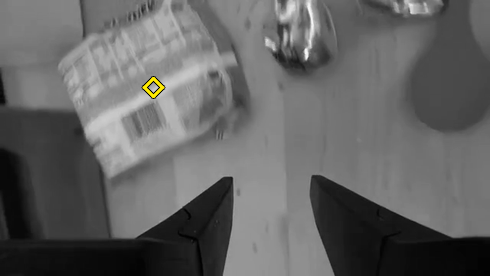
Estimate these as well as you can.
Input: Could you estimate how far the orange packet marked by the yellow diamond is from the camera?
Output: roughly 16.9 centimeters
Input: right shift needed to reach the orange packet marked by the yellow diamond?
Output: no
